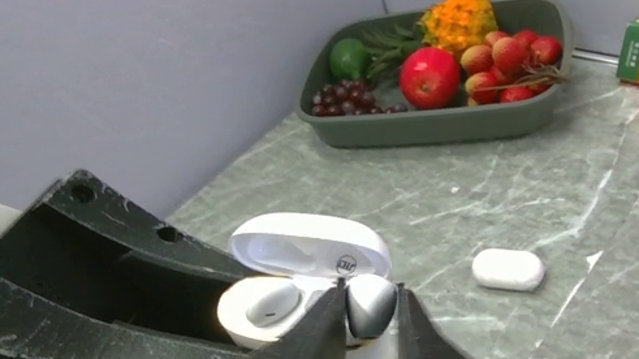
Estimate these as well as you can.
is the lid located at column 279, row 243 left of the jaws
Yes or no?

yes

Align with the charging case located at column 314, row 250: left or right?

left

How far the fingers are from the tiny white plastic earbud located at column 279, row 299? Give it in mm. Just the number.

29

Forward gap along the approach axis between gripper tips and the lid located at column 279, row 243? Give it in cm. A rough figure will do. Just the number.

2

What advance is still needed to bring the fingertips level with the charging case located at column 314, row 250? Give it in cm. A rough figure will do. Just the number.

2

